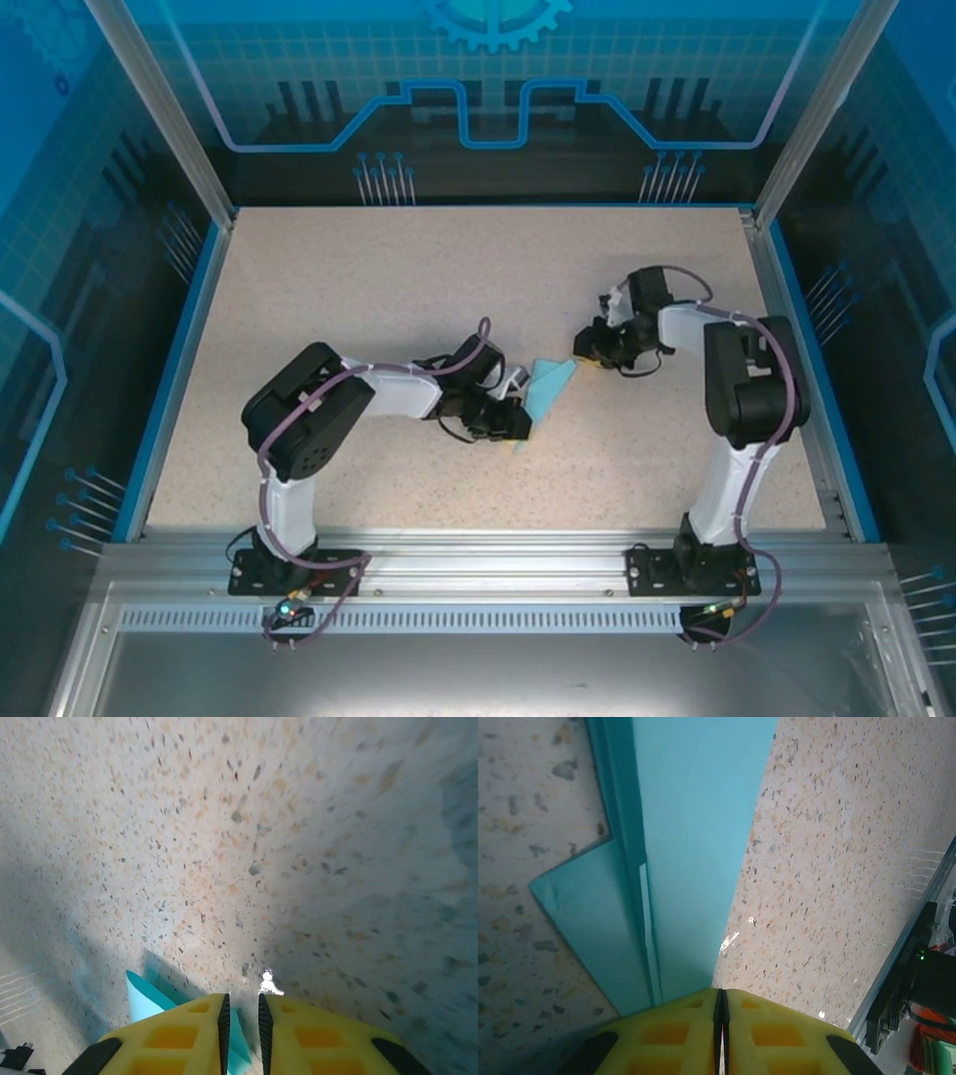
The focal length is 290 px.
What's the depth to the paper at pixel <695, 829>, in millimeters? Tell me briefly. From the viewpoint of this photo, the paper at pixel <695, 829> is 77 millimetres away.
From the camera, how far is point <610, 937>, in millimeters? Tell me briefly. From the viewpoint of this photo, point <610, 937> is 64 millimetres away.
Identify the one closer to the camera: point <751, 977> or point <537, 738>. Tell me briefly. For point <751, 977> versus point <537, 738>, closer to the camera is point <537, 738>.
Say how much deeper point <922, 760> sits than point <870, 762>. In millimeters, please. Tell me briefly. Depth-wise, point <922, 760> exceeds point <870, 762> by 66 millimetres.
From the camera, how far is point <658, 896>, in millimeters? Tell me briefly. Seen from the camera, point <658, 896> lies at a depth of 73 millimetres.
